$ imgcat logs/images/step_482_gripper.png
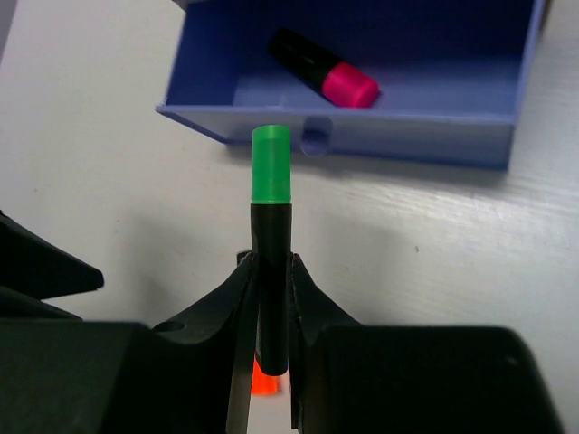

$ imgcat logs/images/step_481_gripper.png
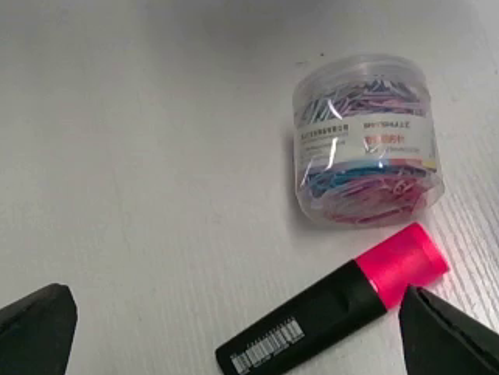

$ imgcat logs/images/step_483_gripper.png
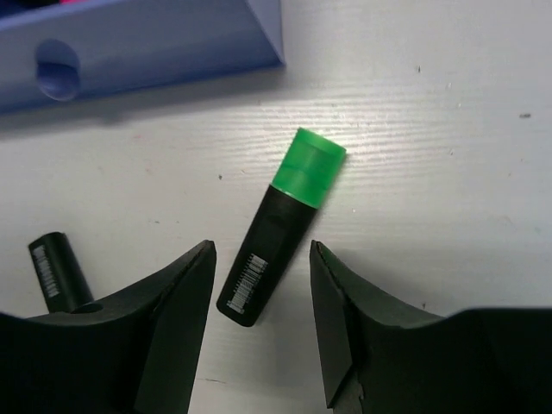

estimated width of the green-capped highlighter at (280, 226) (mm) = 26
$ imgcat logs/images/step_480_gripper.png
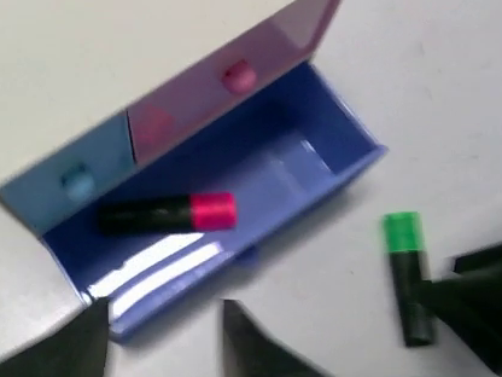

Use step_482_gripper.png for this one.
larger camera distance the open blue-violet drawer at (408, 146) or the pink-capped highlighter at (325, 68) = pink-capped highlighter
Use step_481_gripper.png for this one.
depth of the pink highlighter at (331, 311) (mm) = 257
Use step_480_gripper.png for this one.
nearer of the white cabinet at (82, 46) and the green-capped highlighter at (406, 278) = white cabinet
